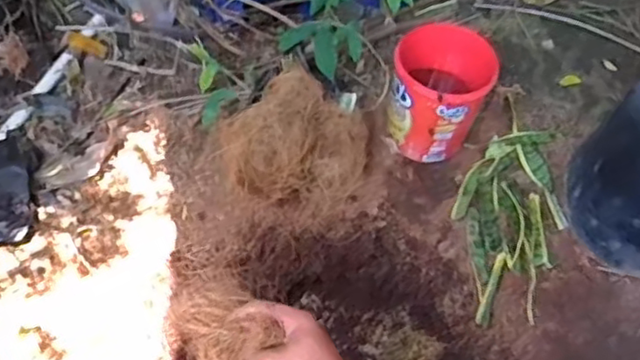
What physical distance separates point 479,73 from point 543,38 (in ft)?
0.914

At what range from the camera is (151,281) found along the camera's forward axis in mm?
847

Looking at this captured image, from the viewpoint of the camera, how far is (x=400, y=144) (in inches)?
39.34

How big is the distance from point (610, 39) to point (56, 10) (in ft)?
3.250

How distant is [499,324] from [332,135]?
0.340 meters

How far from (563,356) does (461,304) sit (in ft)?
0.462

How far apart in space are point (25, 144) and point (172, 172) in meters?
0.235

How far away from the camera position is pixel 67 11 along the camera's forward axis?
1124 millimetres

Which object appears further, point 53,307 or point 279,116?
point 279,116

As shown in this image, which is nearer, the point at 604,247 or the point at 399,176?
the point at 604,247

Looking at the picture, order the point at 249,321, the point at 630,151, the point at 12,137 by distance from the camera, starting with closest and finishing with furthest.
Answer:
1. the point at 249,321
2. the point at 630,151
3. the point at 12,137

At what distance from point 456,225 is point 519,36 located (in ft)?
1.388

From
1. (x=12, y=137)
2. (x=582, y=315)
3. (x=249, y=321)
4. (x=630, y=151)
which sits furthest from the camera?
(x=12, y=137)

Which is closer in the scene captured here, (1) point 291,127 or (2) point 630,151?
(2) point 630,151

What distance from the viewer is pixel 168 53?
109.2 centimetres

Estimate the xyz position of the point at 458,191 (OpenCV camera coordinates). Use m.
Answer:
(0.206, 0.019, 0.981)

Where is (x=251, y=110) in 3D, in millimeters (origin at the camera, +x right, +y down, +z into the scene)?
(-99, -97, 922)

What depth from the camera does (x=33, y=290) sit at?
83.5cm

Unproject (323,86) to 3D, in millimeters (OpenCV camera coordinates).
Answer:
(3, -137, 963)

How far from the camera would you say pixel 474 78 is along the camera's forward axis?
0.989 m

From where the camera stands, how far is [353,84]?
1.103 m

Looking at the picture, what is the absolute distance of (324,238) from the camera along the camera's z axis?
0.898 meters

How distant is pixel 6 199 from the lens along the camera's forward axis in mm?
881
